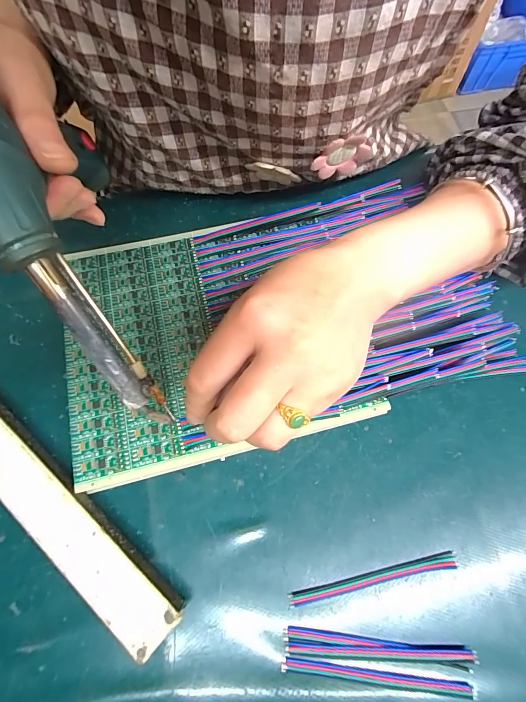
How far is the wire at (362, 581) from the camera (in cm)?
19.1
